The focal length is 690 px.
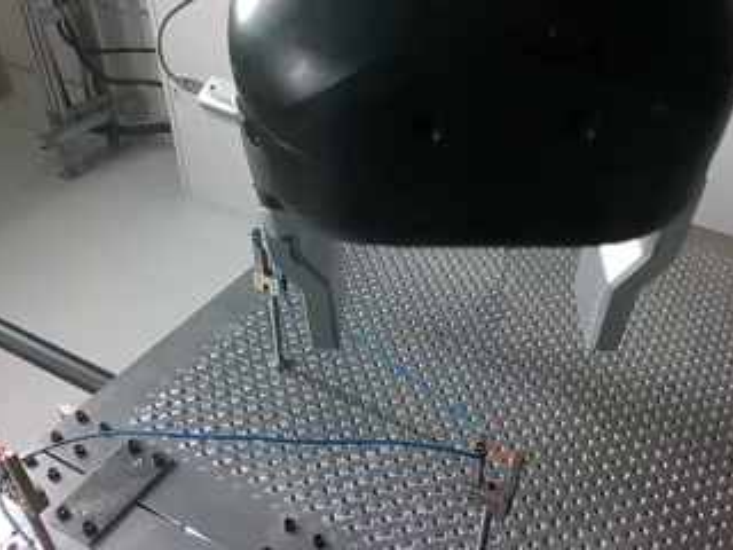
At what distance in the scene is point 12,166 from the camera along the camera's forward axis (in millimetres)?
2441

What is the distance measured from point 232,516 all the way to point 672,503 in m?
0.390

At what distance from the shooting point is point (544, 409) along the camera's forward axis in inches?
27.37

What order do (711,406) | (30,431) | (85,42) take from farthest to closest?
(85,42), (30,431), (711,406)

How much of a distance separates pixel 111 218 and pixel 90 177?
27.4cm

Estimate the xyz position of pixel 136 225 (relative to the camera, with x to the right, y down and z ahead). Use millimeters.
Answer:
(-692, -147, 2159)

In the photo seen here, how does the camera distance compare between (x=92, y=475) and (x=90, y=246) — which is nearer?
(x=92, y=475)

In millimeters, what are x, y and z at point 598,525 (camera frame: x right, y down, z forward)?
(202, 219, 591)

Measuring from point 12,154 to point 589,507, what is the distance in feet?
8.031

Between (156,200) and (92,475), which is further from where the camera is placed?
(156,200)

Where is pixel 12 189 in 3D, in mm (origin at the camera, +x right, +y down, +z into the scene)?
(-1131, -274, 2329)

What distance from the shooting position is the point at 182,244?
2078 millimetres

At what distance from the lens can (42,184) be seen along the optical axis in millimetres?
2350

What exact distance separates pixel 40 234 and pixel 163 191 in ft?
1.266

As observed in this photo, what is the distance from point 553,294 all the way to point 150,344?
47.45 inches

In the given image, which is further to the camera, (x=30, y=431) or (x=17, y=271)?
(x=17, y=271)

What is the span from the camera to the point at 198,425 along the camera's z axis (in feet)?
2.232

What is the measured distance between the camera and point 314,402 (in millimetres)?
704

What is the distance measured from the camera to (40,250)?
2067 mm

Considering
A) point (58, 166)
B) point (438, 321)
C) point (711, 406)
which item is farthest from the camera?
point (58, 166)

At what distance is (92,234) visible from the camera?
2.121m

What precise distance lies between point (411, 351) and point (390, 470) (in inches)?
6.27

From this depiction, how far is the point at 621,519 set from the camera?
596 mm
